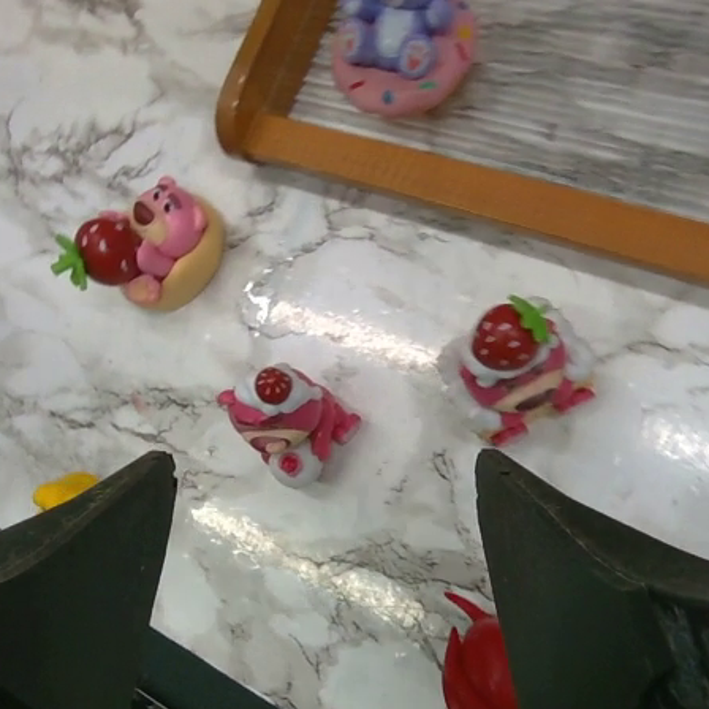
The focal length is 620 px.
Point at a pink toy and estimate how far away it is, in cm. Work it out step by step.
Position in the image: (288, 418)
Opposite edges: (257, 450), (313, 383)
Size in the image = √((313 − 257)² + (450 − 383)²) = 87 px
Real size ≈ 3.4 cm
Distance from the camera = focal length × real size / size in the image = 620 × 3.4 / 87 = 24.2 cm
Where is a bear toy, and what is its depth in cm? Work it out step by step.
Position in the image: (386, 35)
Opposite edges: (341, 39), (432, 39)
Size in the image = 432 − 341 = 91 px
Real size ≈ 3.8 cm
Distance from the camera = focal length × real size / size in the image = 620 × 3.8 / 91 = 25.9 cm
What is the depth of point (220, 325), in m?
0.304
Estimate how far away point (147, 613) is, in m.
0.130
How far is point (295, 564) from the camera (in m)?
0.272
